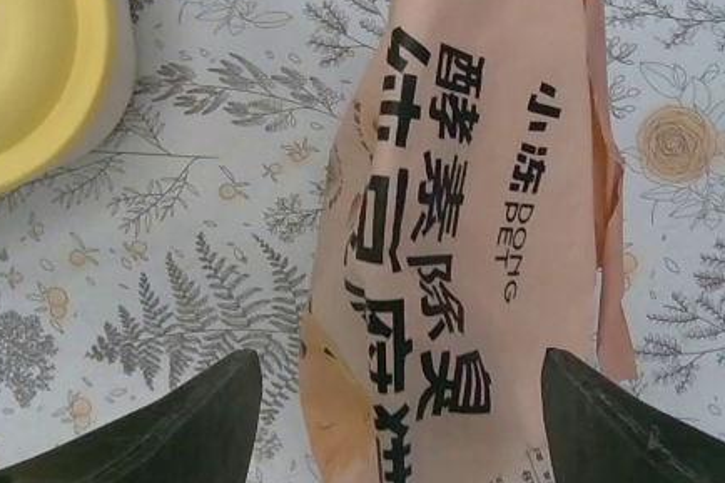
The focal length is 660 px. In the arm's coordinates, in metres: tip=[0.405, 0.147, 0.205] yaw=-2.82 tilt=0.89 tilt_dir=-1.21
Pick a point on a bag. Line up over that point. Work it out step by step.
Bag: at (470, 223)
Going straight down, the gripper lands at: (405, 356)
Offset right in the picture ≈ 0.017 m
Offset up in the picture ≈ 0.036 m
Picture right, in the arm's axes = (cos(yaw), sin(yaw)) = (cos(-2.82), sin(-2.82)) = (-0.949, -0.316)
Picture up, in the arm's axes = (-sin(yaw), cos(yaw)) = (0.316, -0.949)
Move = offset right * picture right + offset up * picture up = 0.017 * (-0.949, -0.316) + 0.036 * (0.316, -0.949) = (-0.005, -0.040) m
New position = tip + move = (0.405, 0.147) + (-0.005, -0.040) = (0.400, 0.107) m
Length of the move = sqrt((-0.005)^2 + (-0.040)^2) = 0.040 m
Lined up to begin with (within 0.02 m)? 0.040 >= 0.02, so no
